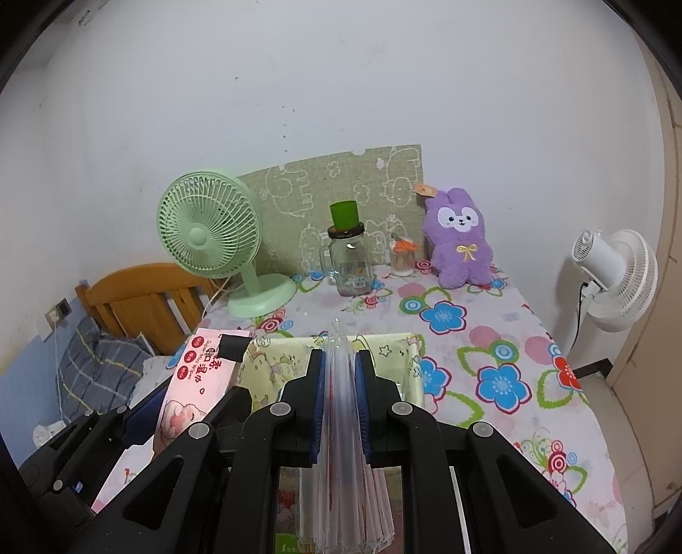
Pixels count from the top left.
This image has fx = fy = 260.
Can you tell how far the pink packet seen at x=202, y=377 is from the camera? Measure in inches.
The depth is 4.7in.
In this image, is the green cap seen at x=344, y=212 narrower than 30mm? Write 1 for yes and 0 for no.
0
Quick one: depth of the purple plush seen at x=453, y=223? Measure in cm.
The depth is 48.5cm.
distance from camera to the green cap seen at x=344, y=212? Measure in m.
Looks like 0.470m.
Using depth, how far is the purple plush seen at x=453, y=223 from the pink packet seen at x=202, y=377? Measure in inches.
~20.0in
